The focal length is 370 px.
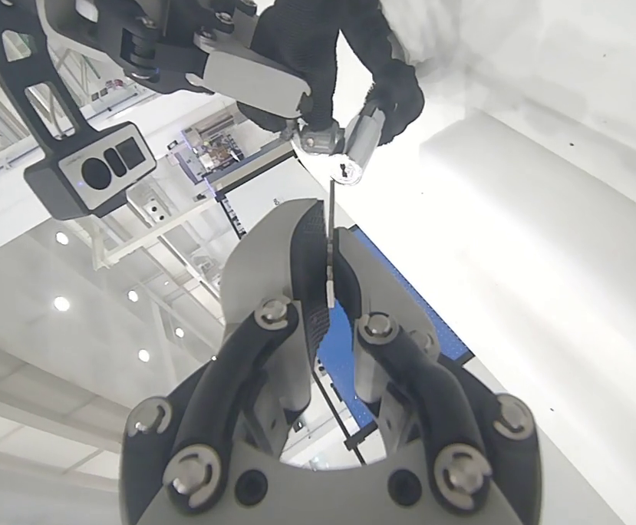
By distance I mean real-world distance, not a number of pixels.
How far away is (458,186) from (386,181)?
23.8 centimetres

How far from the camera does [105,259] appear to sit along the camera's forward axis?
16.257ft

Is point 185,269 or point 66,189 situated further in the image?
point 185,269

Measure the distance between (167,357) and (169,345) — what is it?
22.7 cm

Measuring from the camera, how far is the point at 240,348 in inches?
3.34

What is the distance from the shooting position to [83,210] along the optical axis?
20.0 centimetres

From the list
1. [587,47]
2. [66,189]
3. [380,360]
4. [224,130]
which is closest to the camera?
[380,360]

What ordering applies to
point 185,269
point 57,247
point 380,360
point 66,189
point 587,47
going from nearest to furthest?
1. point 380,360
2. point 587,47
3. point 66,189
4. point 57,247
5. point 185,269

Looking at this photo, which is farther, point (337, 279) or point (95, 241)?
point (95, 241)

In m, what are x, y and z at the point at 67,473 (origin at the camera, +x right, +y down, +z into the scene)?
(-3.349, 2.826, 5.008)

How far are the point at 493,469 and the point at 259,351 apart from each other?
0.051 meters

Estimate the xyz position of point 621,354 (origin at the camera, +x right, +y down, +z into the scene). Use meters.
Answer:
(0.180, 0.055, 0.211)

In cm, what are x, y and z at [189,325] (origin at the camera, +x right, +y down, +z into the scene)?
(-224.3, 109.2, 657.4)

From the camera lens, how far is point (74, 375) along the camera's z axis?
4919mm

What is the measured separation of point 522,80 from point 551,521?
2.613 metres

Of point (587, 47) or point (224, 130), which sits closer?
point (587, 47)

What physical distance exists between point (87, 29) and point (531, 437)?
21.0 centimetres

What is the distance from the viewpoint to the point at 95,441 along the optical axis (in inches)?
189.76

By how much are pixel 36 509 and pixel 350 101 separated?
604.8 cm

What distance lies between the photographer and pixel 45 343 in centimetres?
475.7

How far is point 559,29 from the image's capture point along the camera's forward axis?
0.149 metres

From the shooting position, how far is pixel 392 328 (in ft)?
0.297

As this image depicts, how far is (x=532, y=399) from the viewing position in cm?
41.3
